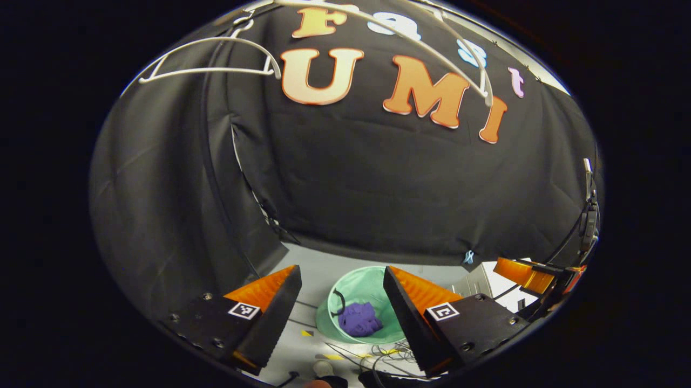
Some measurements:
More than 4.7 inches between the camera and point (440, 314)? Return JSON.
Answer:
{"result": false}
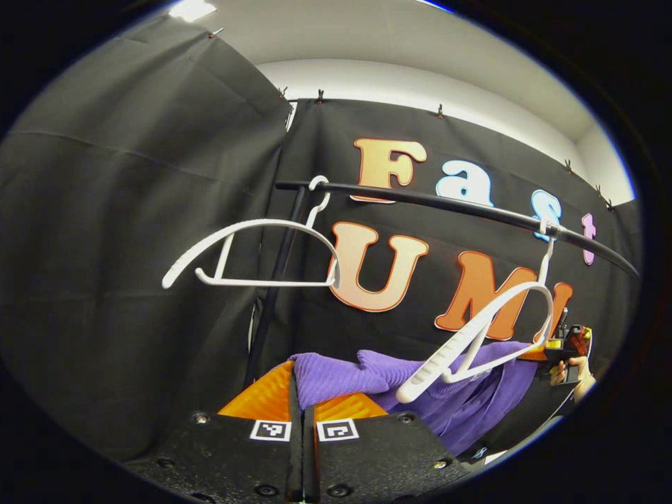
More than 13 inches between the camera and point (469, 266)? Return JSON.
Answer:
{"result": true}
